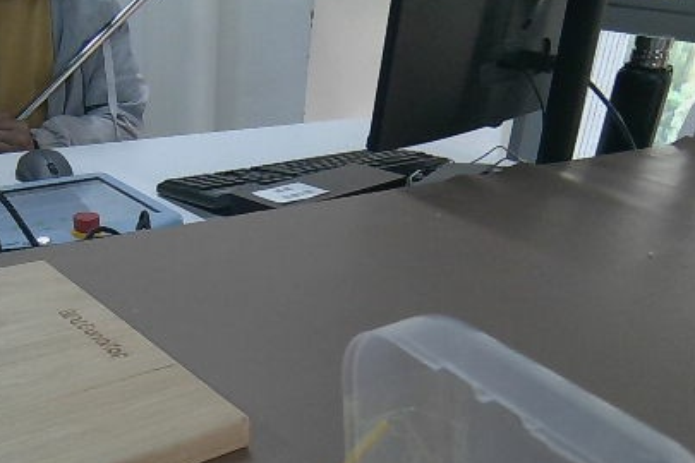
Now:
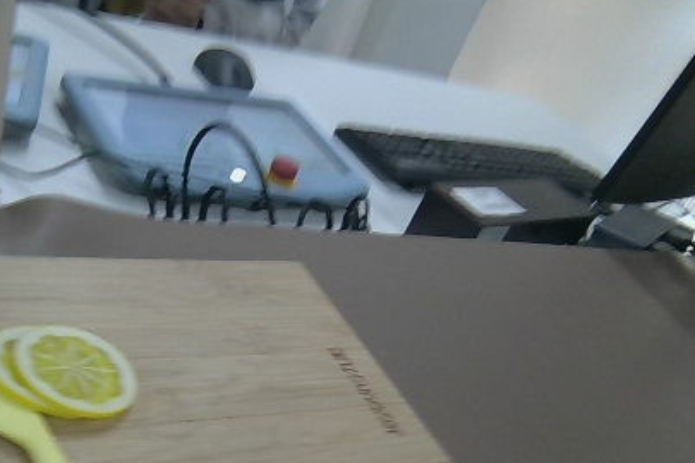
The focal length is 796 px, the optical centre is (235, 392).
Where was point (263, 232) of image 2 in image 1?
[18, 253]
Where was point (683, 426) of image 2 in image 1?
[463, 293]
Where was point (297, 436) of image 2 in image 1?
[6, 381]
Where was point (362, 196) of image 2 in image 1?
[175, 223]
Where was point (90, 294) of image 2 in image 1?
out of view
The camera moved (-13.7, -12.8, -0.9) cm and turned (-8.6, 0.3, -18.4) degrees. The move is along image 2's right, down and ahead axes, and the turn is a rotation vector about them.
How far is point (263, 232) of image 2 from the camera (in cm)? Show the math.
Same point in image 1: (18, 253)
Lens distortion: small
Corrected for the turn = (18, 253) rotated by (8.6, -0.3, 18.4) degrees = (81, 61)
Shift in x = 81 - 263 = -182 px
Pixels from centre = 81 - 235 = -154 px
Depth = (focal length × move right - pixels from centre × move ahead) / shift = (796 × (-13.7) - (-154) × (-0.9)) / (-182) = (-10905.2 - 138.6) / (-182) = -11043.8 / (-182) = 60.7 cm
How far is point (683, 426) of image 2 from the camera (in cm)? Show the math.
Same point in image 1: (463, 293)
Lens distortion: small
Corrected for the turn = (463, 293) rotated by (8.6, -0.3, 18.4) degrees = (503, 250)
Shift in x = 503 - 683 = -180 px
Pixels from centre = 503 - 235 = 268 px
Depth = (focal length × move right - pixels from centre × move ahead) / shift = (796 × (-13.7) - 268 × (-0.9)) / (-180) = (-10905.2 - (-241.2)) / (-180) = -10664 / (-180) = 59.2 cm
